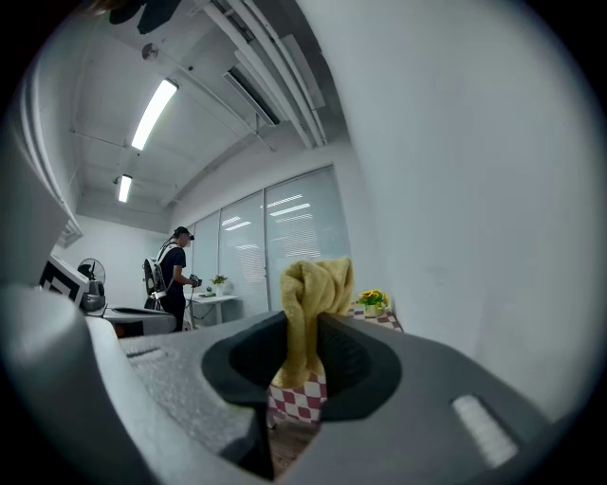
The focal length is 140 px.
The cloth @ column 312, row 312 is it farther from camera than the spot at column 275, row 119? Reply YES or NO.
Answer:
NO
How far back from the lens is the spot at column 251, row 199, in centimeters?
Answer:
215.5 cm
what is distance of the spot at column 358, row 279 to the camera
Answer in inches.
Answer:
52.3 in
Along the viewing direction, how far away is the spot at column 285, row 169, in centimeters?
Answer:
195.5 cm
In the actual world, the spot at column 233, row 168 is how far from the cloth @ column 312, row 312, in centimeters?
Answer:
318.9 cm
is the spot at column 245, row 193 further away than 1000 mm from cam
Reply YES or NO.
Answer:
YES
